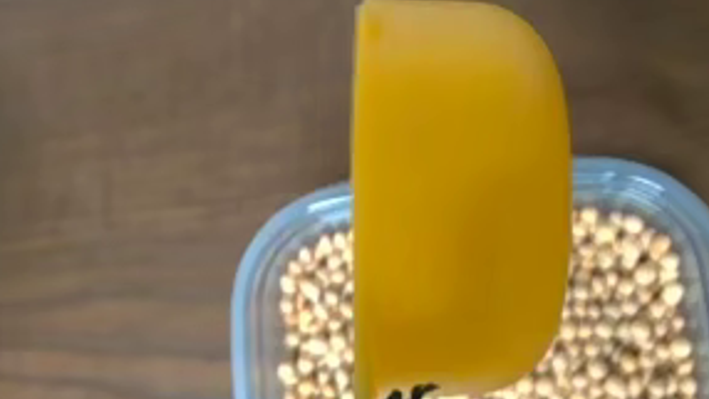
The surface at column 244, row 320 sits 267 mm from the camera.
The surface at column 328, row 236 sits 284 mm from the camera.
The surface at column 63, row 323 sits 359 mm from the camera.
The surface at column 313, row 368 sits 277 mm from the camera.
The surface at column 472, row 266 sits 95 mm from the camera.
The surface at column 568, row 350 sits 261 mm from the camera.
